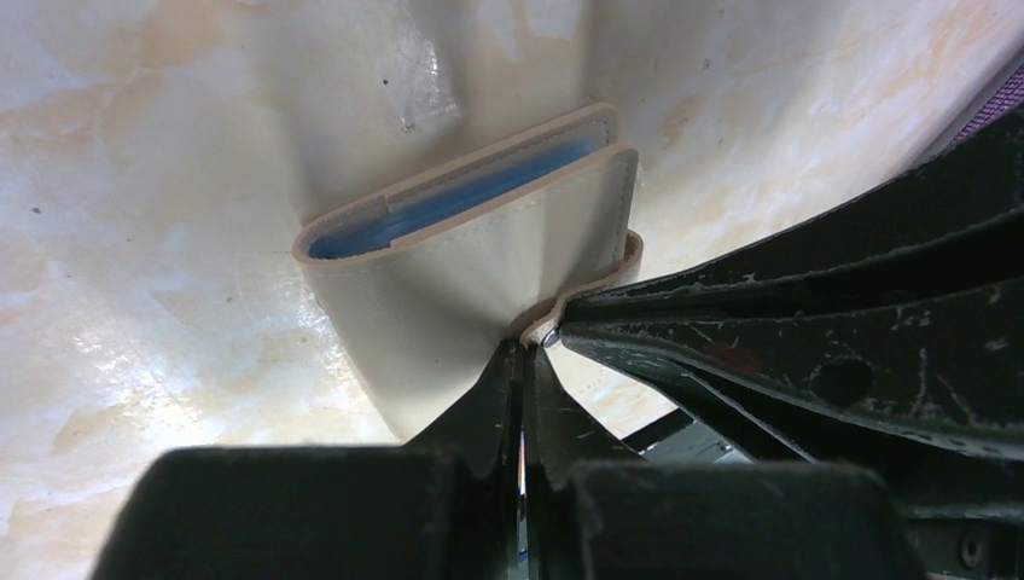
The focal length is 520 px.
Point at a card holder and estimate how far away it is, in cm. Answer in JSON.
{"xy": [446, 265], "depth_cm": 11.0}
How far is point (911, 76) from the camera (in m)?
0.186
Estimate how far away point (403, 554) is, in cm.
2.9
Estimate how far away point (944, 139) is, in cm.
24.0
